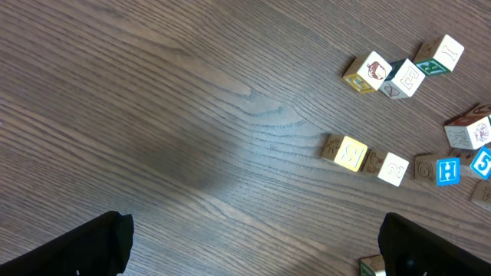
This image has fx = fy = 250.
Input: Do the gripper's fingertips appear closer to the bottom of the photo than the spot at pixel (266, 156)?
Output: Yes.
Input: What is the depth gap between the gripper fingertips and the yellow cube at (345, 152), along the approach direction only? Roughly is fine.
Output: Close to 16 centimetres.
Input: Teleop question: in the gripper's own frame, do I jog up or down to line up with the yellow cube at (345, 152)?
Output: Move down.
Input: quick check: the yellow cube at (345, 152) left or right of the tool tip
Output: Right, that's it.
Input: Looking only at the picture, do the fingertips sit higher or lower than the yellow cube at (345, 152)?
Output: The fingertips are lower in the picture.
